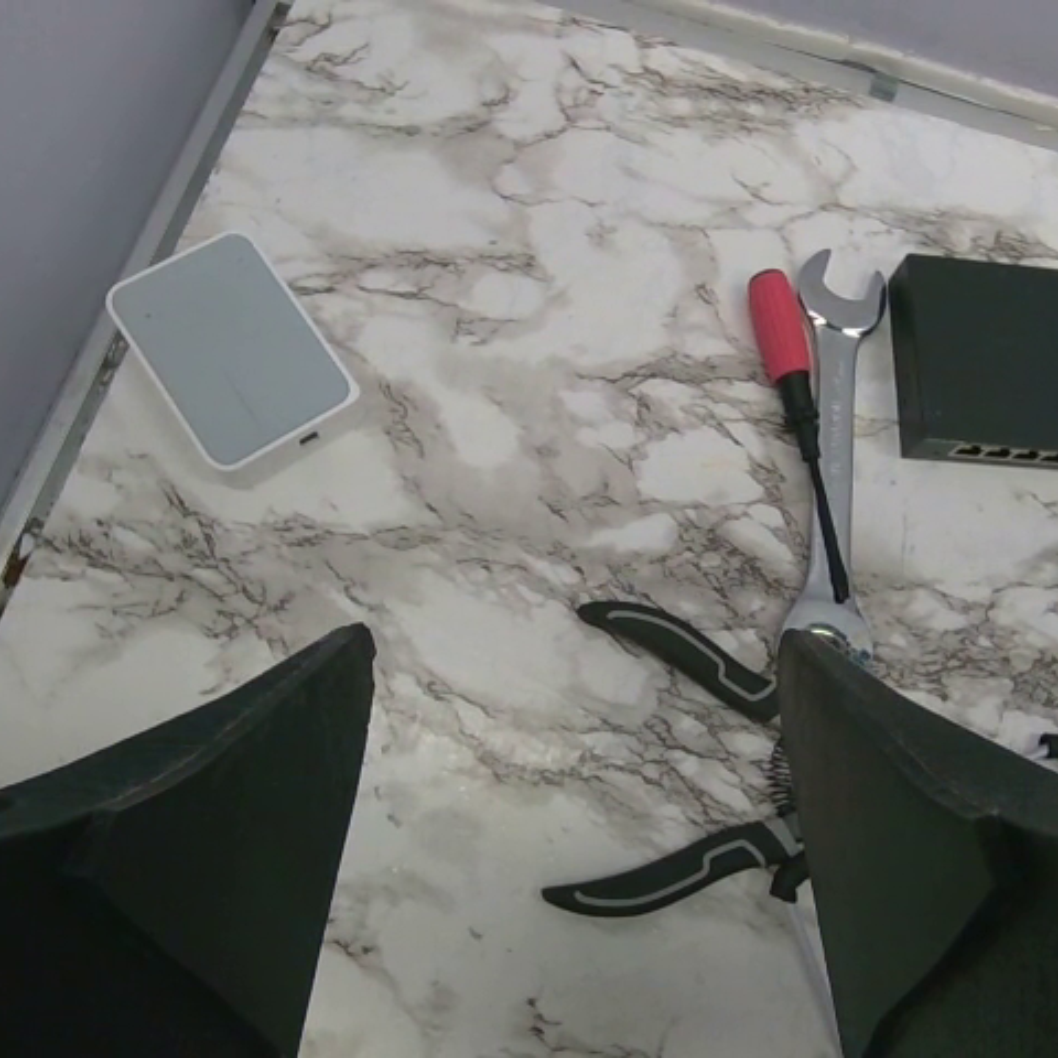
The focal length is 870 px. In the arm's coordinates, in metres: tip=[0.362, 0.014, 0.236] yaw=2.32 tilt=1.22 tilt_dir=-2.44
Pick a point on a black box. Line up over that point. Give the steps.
Black box: at (1026, 364)
Spot straight below the gripper: (527, 764)
Offset right in the image ≈ 0.230 m
Offset up in the image ≈ 0.185 m
Image right, in the arm's axes = (cos(yaw), sin(yaw)) = (cos(2.32), sin(2.32)) = (-0.681, 0.732)
Image up, in the arm's axes = (-sin(yaw), cos(yaw)) = (-0.732, -0.681)
Move = offset right × image right + offset up × image up = 0.230 × (-0.681, 0.732) + 0.185 × (-0.732, -0.681) = (-0.292, 0.042) m
Goal = tip + move = (0.362, 0.014) + (-0.292, 0.042) = (0.070, 0.056) m
Distance to move = √((-0.292)² + 0.042²) = 0.295 m
Lined up to begin with (within 0.02 m)? 0.295 ≥ 0.02, so no
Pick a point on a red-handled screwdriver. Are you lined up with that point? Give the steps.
Red-handled screwdriver: at (779, 329)
Spot straight below the gripper: (527, 764)
Offset right in the image ≈ 0.112 m
Offset up in the image ≈ 0.200 m
Image right, in the arm's axes = (cos(yaw), sin(yaw)) = (cos(2.32), sin(2.32)) = (-0.681, 0.732)
Image up, in the arm's axes = (-sin(yaw), cos(yaw)) = (-0.732, -0.681)
Move = offset right × image right + offset up × image up = 0.112 × (-0.681, 0.732) + 0.200 × (-0.732, -0.681) = (-0.223, -0.054) m
Goal = tip + move = (0.362, 0.014) + (-0.223, -0.054) = (0.139, -0.040) m
Distance to move = √((-0.223)² + (-0.054)²) = 0.229 m
Lined up (within 0.02 m)? 0.229 ≥ 0.02, so no
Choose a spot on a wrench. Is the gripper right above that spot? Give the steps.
Wrench: at (843, 320)
Spot straight below the gripper: (527, 764)
Offset right in the image ≈ 0.149 m
Offset up in the image ≈ 0.214 m
Image right, in the arm's axes = (cos(yaw), sin(yaw)) = (cos(2.32), sin(2.32)) = (-0.681, 0.732)
Image up, in the arm's axes = (-sin(yaw), cos(yaw)) = (-0.732, -0.681)
Move = offset right × image right + offset up × image up = 0.149 × (-0.681, 0.732) + 0.214 × (-0.732, -0.681) = (-0.258, -0.037) m
Goal = tip + move = (0.362, 0.014) + (-0.258, -0.037) = (0.104, -0.023) m
Distance to move = √((-0.258)² + (-0.037)²) = 0.261 m
Lined up (within 0.02 m)? 0.261 ≥ 0.02, so no
